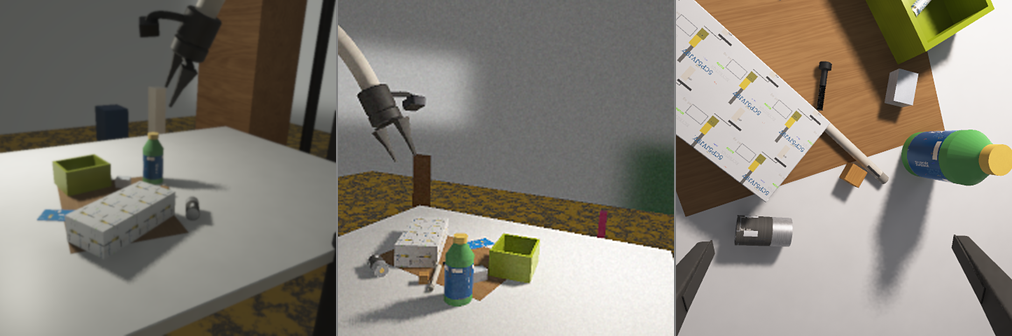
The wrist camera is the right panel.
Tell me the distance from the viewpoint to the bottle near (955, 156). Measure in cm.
34.1 cm from the camera.
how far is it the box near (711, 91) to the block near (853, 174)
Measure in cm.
Somewhere around 18.2 cm.
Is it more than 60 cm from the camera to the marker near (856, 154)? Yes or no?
No
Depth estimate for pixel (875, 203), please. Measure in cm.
Around 43.4 cm.
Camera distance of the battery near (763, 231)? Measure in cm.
It's roughly 35.9 cm from the lens.
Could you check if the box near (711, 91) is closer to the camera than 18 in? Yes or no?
Yes
